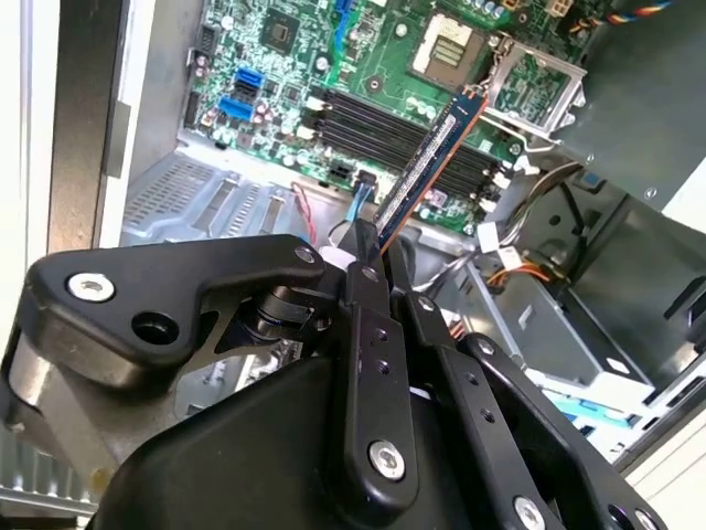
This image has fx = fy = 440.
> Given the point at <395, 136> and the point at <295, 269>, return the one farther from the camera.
point at <395, 136>
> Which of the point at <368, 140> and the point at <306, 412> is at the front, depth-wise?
point at <306, 412>
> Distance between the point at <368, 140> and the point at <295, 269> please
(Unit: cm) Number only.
24.0
